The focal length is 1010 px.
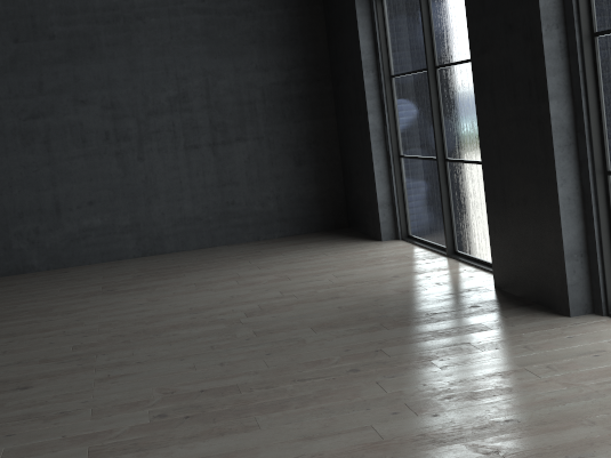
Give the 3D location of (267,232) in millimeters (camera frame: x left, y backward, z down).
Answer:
(462, -12585, 39)

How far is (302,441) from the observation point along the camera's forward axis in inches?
187

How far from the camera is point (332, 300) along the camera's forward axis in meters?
8.08

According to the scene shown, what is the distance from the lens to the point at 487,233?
8.63 m

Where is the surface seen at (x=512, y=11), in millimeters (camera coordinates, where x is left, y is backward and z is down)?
(-1396, -6725, -1466)

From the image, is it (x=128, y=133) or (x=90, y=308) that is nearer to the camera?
(x=90, y=308)

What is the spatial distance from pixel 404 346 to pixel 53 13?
7379 mm

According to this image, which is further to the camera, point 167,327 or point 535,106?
point 167,327

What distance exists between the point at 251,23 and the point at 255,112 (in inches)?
42.8

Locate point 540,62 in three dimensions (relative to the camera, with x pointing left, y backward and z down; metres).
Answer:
(-1.51, -6.39, -1.07)

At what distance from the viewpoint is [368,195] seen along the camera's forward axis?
11510mm

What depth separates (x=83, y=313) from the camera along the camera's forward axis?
8917 mm

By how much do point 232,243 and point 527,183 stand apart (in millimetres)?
6139

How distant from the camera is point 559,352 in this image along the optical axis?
5.71 metres

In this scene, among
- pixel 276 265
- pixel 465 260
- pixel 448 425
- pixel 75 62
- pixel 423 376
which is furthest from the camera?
pixel 75 62

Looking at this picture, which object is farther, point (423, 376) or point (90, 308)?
point (90, 308)

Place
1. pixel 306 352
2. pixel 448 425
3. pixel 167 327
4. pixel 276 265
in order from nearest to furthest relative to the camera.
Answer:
1. pixel 448 425
2. pixel 306 352
3. pixel 167 327
4. pixel 276 265

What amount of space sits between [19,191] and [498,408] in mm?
8421

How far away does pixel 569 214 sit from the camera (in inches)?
254

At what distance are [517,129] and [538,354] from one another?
1.85m

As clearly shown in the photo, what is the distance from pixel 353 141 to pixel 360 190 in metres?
0.58

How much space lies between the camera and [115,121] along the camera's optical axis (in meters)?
12.1

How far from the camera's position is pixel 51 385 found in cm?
646
